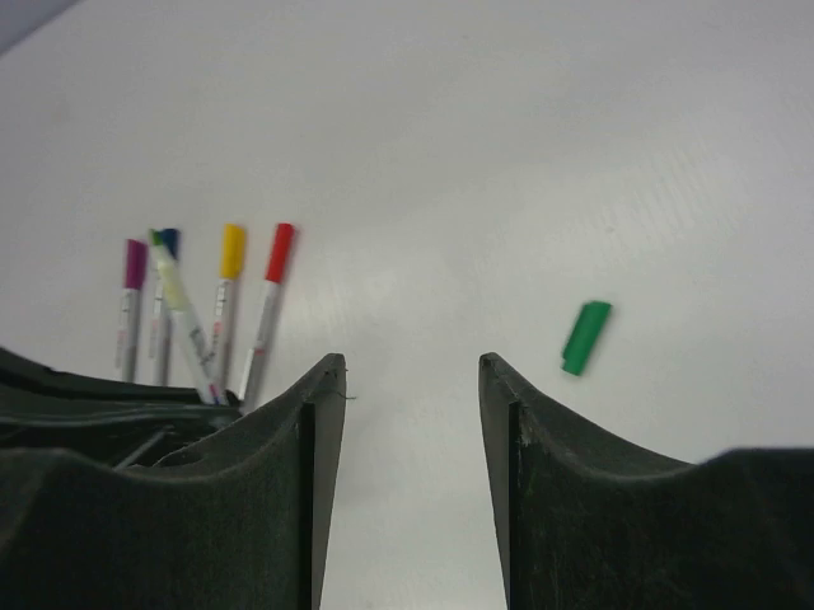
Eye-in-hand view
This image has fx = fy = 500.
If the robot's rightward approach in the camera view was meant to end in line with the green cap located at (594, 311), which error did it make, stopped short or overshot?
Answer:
Stopped short
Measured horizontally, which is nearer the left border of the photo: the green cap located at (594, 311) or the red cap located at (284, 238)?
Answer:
The red cap
